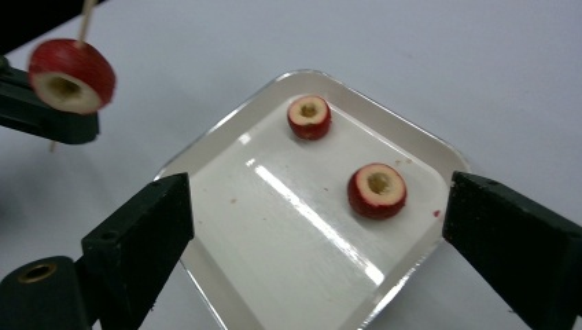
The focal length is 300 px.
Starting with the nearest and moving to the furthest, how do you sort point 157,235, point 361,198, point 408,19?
point 157,235 → point 361,198 → point 408,19

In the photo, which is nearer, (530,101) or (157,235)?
(157,235)

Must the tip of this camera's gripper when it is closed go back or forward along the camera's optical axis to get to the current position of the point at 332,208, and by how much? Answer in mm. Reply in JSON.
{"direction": "forward", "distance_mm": 63}

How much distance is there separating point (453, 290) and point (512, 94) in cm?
13.7

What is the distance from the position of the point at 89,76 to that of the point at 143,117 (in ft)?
0.47

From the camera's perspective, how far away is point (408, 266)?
142mm

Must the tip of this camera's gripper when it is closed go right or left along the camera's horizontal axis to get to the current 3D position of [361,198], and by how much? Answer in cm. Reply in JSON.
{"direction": "right", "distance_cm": 2.8}

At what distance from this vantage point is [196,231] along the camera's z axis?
0.607ft

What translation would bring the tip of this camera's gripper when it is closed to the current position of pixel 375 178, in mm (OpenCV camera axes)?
(37, -2, 48)

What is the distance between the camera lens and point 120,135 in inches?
9.85

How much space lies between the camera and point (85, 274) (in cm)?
5.9

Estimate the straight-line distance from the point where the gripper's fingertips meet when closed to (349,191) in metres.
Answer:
0.06

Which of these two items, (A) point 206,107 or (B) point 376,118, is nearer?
(B) point 376,118

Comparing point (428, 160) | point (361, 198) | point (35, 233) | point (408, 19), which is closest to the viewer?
point (361, 198)

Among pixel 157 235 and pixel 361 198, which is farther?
pixel 361 198

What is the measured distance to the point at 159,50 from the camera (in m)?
0.31

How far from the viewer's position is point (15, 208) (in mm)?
229

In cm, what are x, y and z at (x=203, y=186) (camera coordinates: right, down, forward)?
(-5.8, 1.4, 20.2)

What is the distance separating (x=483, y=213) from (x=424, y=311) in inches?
3.37

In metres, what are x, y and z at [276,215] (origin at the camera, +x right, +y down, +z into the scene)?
(-0.008, 0.030, 0.180)

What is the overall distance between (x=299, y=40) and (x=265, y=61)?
3.8 cm

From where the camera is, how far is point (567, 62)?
0.20 meters

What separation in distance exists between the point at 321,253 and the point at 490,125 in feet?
0.44

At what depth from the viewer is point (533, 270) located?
6.4 cm

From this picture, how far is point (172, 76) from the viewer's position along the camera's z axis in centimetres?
28.1

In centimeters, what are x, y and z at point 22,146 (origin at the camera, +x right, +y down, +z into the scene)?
(-24.2, -1.7, 26.7)

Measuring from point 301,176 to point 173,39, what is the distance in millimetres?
230
